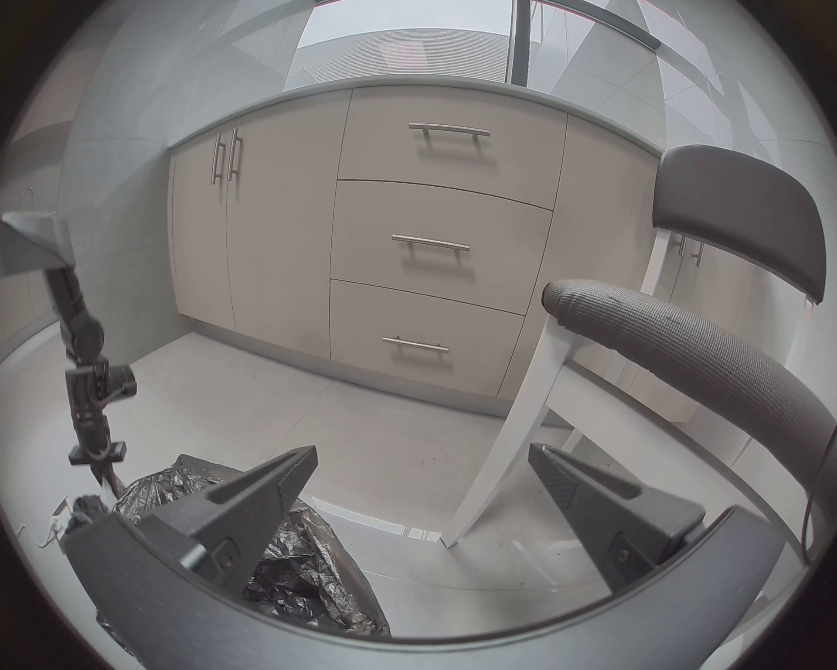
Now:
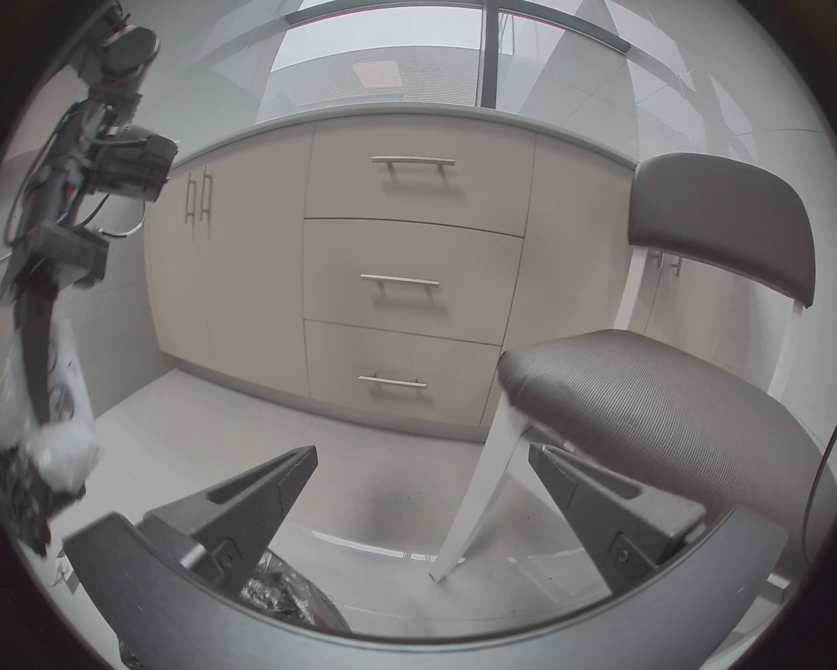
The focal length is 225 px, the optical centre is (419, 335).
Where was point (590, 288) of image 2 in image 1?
[614, 266]
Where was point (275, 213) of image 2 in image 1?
[308, 174]
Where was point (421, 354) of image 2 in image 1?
[446, 318]
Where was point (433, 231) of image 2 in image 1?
[465, 197]
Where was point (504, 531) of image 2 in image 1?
[515, 503]
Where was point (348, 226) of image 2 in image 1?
[382, 188]
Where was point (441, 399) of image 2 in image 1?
[461, 366]
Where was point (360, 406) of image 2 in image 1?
[379, 370]
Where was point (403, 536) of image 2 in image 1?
[416, 500]
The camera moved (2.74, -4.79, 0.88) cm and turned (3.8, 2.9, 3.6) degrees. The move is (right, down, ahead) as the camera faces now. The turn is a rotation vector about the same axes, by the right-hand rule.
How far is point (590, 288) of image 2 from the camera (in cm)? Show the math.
Match in image 1: (614, 266)
Lens distortion: too large to triangulate
Depth: about 40.4 cm
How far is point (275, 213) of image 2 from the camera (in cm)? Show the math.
Match in image 1: (308, 174)
Lens distortion: too large to triangulate
Depth: about 41.1 cm
